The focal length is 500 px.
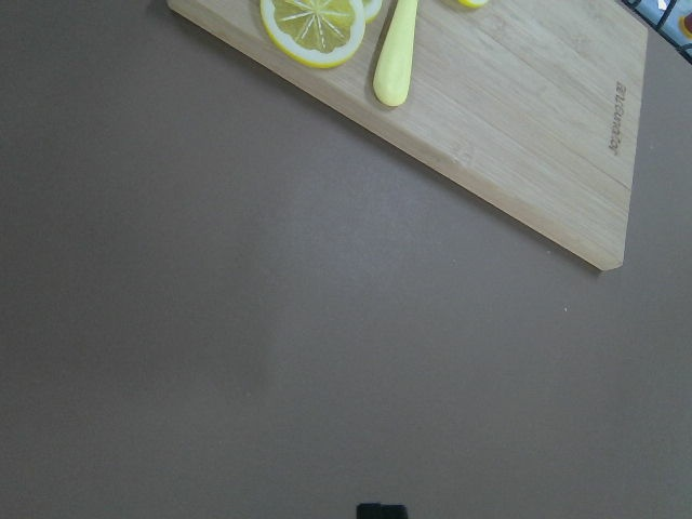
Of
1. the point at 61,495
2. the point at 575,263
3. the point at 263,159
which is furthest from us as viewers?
the point at 575,263

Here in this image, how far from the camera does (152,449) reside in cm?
21.4

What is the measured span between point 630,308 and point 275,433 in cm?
27.9

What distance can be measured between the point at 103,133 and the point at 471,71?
0.753 ft

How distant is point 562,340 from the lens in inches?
13.07

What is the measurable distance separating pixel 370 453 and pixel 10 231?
0.637ft

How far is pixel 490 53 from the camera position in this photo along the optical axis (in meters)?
0.34

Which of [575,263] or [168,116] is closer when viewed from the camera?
[168,116]

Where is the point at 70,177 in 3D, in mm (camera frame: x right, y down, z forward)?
(-125, -38, 227)

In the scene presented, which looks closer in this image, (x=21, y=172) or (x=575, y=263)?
(x=21, y=172)

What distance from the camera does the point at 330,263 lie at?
27.2 centimetres

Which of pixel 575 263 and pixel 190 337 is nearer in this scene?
pixel 190 337

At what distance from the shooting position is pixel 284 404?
243 mm

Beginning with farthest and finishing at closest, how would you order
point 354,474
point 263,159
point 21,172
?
point 263,159, point 354,474, point 21,172

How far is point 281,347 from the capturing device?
0.25 meters

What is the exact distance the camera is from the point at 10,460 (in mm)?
193

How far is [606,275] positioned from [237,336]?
0.27 meters

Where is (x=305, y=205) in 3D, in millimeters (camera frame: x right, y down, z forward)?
(-22, -31, 275)

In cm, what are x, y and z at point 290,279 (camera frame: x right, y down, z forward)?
(-2.9, 0.9, 26.0)

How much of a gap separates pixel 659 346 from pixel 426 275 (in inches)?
8.12

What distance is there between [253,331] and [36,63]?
0.529 ft

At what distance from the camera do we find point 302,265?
0.27m

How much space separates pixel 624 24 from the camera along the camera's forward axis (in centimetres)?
42.9
